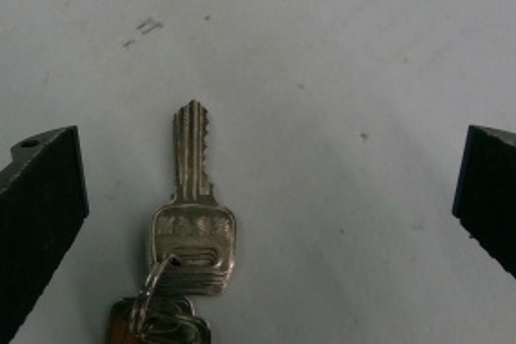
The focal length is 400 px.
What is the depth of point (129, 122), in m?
0.128
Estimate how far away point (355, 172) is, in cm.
12.8
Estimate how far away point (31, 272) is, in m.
0.071
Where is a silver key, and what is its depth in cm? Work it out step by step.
Position in the image: (193, 222)
Opposite edges: (191, 102), (191, 293)
Apparent size = 293 − 102 = 191 px
Physical size ≈ 5.6 cm
Depth = focal length × physical size ÷ apparent size = 400 × 5.6 ÷ 191 = 11.7 cm
